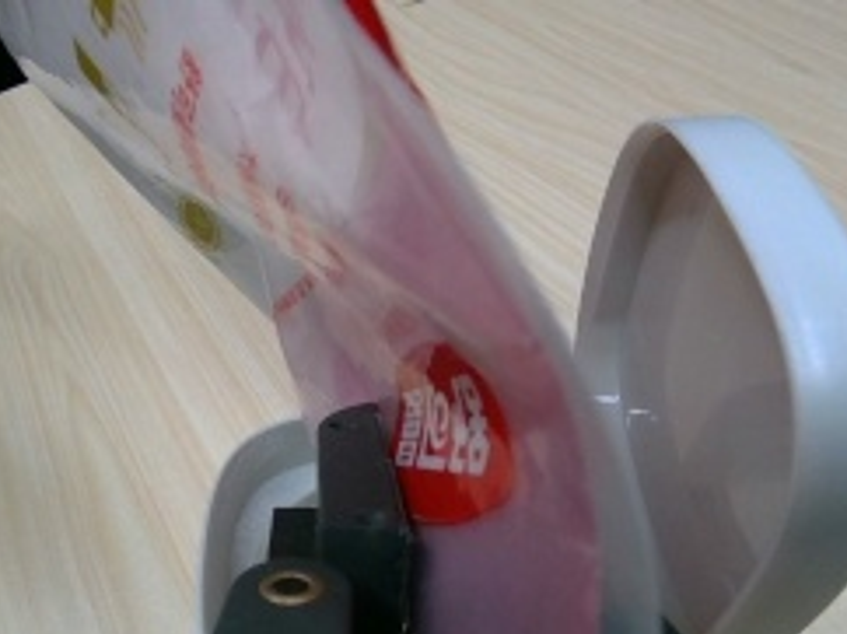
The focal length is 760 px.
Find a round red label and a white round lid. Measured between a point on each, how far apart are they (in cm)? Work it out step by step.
Round red label: pixel (460, 492), depth ~ 8.1 cm
White round lid: pixel (740, 359), depth ~ 10.1 cm
Difference across the image ~ 4.4 cm
Depth difference = 10.1 - 8.1 = 2.0 cm
Total distance = sqrt(difference across the image**2 + depth difference**2) = sqrt(4.4**2 + 2.0**2) = 4.8 cm
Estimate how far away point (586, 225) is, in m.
0.36
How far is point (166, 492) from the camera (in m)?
0.30
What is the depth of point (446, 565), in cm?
8.4
